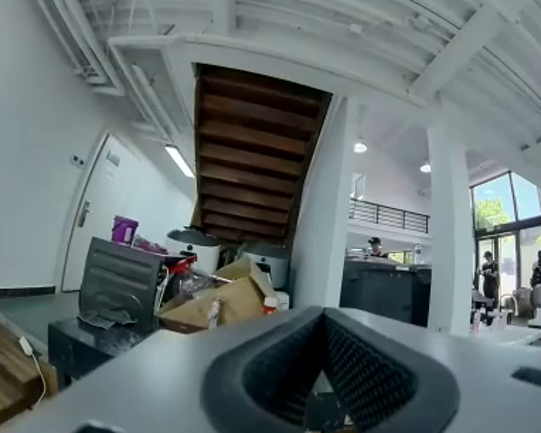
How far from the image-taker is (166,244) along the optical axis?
6.341 feet

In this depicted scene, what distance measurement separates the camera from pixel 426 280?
56.35 inches

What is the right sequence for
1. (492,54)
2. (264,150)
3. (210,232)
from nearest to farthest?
(492,54)
(264,150)
(210,232)

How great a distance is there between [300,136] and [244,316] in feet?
5.861

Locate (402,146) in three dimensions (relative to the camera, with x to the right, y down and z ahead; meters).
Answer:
(3.743, -2.053, 5.170)

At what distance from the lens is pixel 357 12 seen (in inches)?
40.17

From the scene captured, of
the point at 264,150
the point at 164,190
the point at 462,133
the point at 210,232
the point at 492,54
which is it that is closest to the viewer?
the point at 492,54

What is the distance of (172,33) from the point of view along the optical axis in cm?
137.8

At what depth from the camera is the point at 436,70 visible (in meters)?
1.124

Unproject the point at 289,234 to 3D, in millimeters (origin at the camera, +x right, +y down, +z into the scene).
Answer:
(270, 257, 3082)

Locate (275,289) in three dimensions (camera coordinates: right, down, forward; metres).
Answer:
(0.032, 0.683, 1.969)

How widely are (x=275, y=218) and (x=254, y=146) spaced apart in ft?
3.425

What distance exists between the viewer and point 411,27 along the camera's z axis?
0.974 meters

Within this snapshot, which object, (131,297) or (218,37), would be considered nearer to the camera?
(131,297)

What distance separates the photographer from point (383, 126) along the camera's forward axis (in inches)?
186.54

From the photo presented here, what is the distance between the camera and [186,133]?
2.869m

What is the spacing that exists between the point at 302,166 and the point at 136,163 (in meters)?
2.615

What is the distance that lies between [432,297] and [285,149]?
191.2cm

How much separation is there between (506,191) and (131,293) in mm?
8759

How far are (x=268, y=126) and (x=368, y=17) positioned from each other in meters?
1.338

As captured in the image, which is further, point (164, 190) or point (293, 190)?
point (164, 190)

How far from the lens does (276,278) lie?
2.005 meters

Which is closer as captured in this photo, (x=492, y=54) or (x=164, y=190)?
(x=492, y=54)
